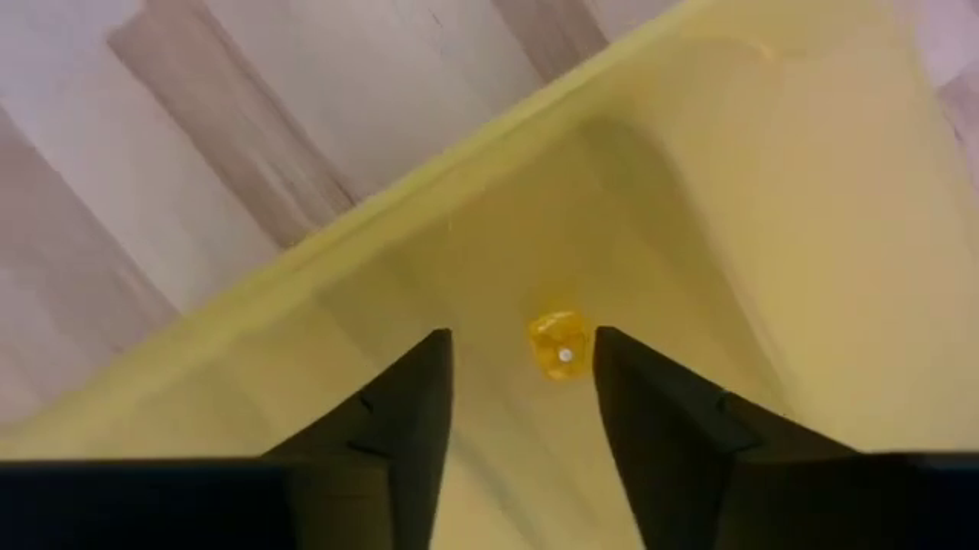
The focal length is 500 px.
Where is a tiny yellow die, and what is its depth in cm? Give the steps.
Position in the image: (559, 344)
Endpoints: (556, 311), (567, 378)
Size in pixels = √((567 - 556)² + (378 - 311)²) = 68 px
Real size ≈ 1.9 cm
Distance from the camera = focal length · real size / size in pixels = 500 · 1.9 / 68 = 14.0 cm
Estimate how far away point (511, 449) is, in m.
0.14
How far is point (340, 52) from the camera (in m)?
0.12
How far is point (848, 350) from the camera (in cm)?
14.4
